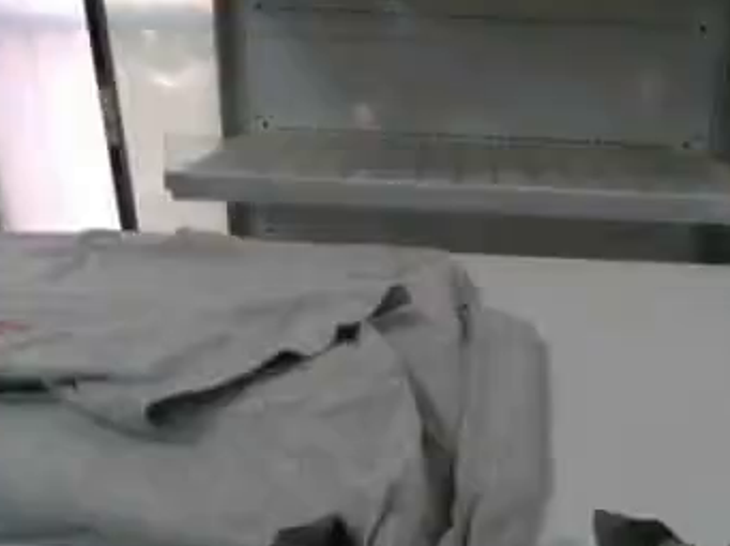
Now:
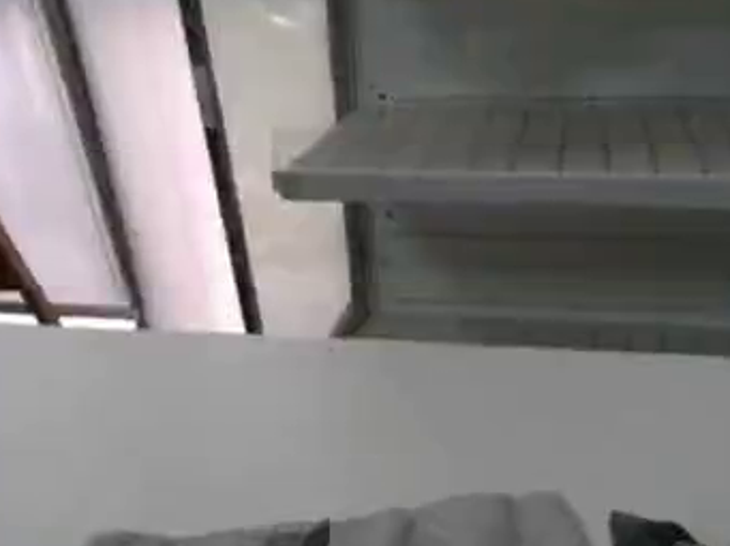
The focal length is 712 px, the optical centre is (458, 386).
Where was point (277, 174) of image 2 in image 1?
[168, 175]
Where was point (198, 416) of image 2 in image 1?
[122, 271]
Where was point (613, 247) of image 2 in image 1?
hidden
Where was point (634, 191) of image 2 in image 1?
[477, 200]
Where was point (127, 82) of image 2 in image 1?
[13, 102]
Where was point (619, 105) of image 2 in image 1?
[472, 142]
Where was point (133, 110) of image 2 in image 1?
[18, 129]
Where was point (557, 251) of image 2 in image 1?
hidden
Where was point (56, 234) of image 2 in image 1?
out of view
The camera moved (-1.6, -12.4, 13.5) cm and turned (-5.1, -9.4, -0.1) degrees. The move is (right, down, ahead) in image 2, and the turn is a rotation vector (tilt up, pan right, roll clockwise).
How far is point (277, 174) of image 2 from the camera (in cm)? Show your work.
Same point in image 1: (168, 175)
Lens distortion: small
With the camera's turn undone = (168, 175) rotated by (5.1, 9.4, 0.1) degrees = (291, 116)
Parallax in y = 116 - 174 = -58 px
Pixels from centre = 116 - 386 = -270 px
Depth = (focal length * move down - pixels from centre * move ahead) / parallax = (712 * (-12.4) - (-270) * 13.5) / (-58) = (-8828.8 - (-3645)) / (-58) = -5183.8 / (-58) = 89.4 cm
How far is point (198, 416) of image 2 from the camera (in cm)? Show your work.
Same point in image 1: (122, 271)
Lens distortion: small
With the camera's turn undone = (122, 271) rotated by (5.1, 9.4, 0.1) degrees = (251, 213)
Parallax in y = 213 - 416 = -203 px
Pixels from centre = 213 - 386 = -173 px
Depth = (focal length * move down - pixels from centre * move ahead) / parallax = (712 * (-12.4) - (-173) * 13.5) / (-203) = (-8828.8 - (-2335.5)) / (-203) = -6493.3 / (-203) = 32.0 cm
